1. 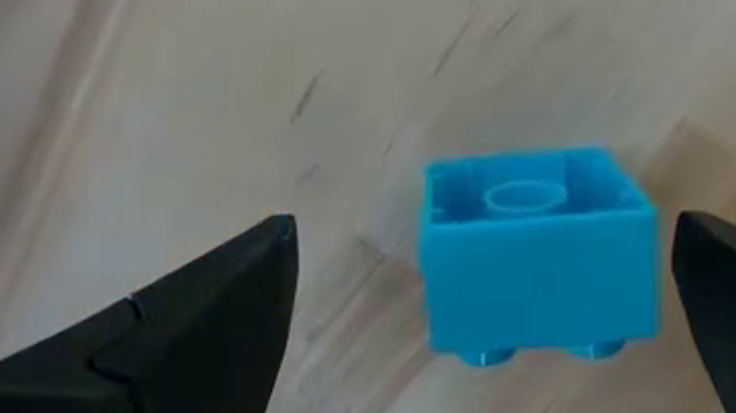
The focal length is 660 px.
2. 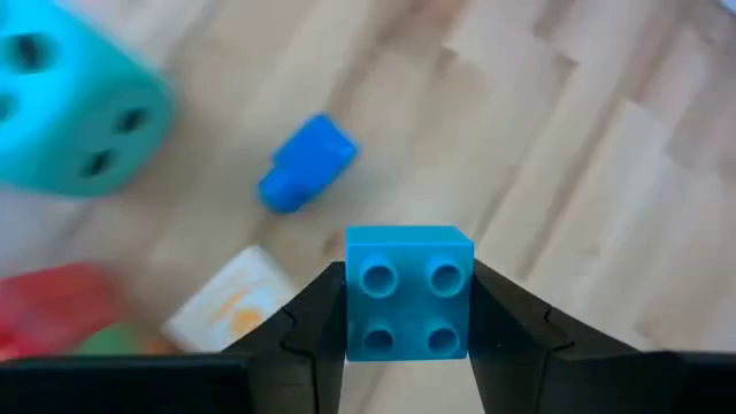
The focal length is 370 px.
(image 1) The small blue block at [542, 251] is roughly 31 millimetres across.
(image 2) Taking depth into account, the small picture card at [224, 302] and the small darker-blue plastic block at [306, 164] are 93 millimetres apart.
